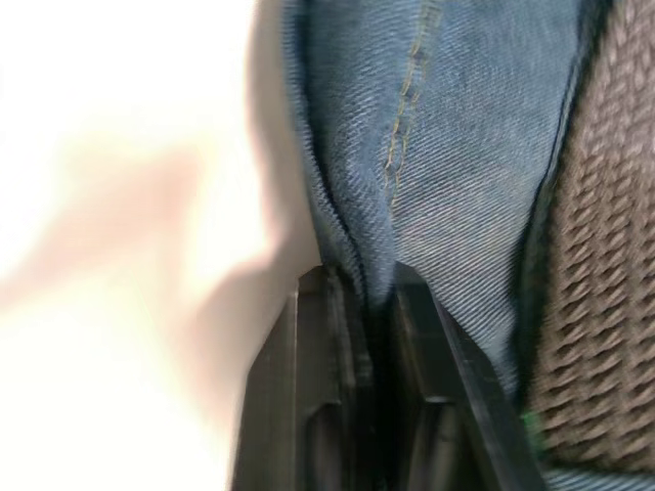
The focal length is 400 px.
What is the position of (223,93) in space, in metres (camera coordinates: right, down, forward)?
(-0.022, -0.032, 0.088)

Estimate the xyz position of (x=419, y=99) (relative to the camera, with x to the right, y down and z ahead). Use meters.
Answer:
(0.023, -0.035, 0.099)

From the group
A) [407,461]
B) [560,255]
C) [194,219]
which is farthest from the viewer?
[560,255]

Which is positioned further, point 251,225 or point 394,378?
point 251,225

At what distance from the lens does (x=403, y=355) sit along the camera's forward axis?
6.6 cm

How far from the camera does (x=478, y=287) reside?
0.109m

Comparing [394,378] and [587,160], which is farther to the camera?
[587,160]

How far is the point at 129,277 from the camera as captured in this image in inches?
3.32

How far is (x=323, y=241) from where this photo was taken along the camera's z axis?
0.279ft

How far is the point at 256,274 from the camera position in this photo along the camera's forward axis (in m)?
0.092

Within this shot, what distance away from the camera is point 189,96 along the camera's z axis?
0.283ft

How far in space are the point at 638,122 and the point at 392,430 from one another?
0.138 metres

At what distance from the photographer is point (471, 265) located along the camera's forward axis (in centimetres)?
10.9

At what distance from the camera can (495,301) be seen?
0.364 feet

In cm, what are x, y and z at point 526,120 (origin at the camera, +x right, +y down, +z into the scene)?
(6.2, -3.7, 12.3)

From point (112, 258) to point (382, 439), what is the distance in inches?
2.50

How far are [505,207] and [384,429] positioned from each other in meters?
0.077

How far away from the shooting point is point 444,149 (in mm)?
106

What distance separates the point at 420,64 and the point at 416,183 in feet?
0.093

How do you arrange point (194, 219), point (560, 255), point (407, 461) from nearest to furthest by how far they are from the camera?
point (407, 461) < point (194, 219) < point (560, 255)

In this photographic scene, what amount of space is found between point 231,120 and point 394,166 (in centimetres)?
3.9

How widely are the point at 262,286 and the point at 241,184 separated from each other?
0.078 feet
